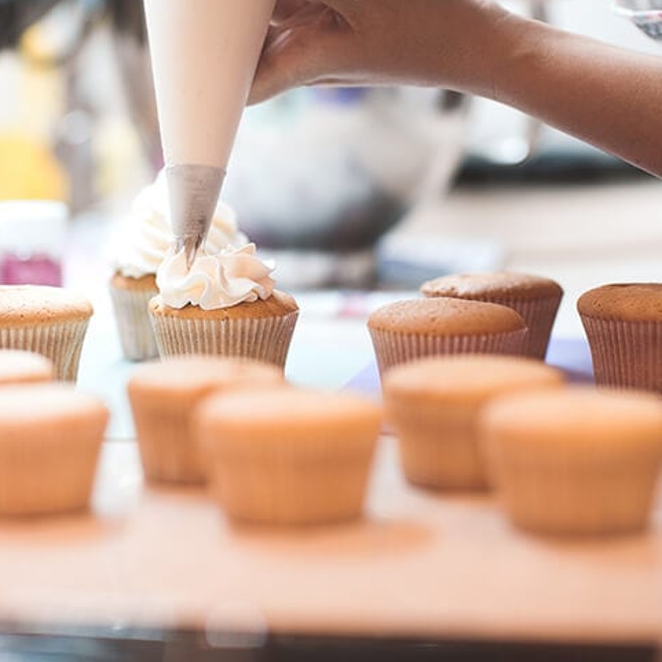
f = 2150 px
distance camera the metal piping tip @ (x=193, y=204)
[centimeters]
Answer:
95.0
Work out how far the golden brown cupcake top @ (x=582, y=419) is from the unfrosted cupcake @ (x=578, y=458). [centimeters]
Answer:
1.5
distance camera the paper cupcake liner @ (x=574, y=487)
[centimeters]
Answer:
72.9
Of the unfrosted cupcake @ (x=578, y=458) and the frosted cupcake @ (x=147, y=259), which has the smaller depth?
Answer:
unfrosted cupcake
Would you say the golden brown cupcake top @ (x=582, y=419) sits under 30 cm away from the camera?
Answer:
no
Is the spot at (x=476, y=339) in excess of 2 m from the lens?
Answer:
no
